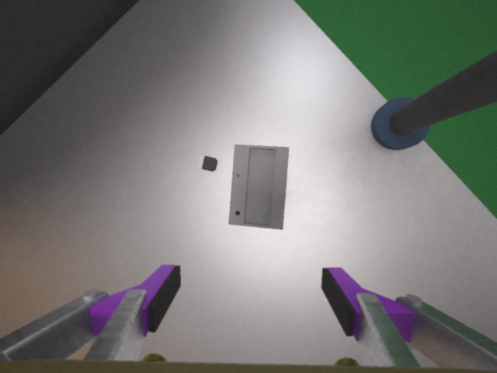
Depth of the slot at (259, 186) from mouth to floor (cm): 0.9
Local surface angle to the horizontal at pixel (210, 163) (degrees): 1
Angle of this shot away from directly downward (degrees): 8
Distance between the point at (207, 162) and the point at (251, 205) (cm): 13.1
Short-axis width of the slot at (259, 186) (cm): 4.5
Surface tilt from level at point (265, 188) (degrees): 0
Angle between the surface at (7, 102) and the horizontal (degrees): 90
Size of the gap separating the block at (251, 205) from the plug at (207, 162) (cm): 4.4
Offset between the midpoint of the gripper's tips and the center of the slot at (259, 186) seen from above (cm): 5.2
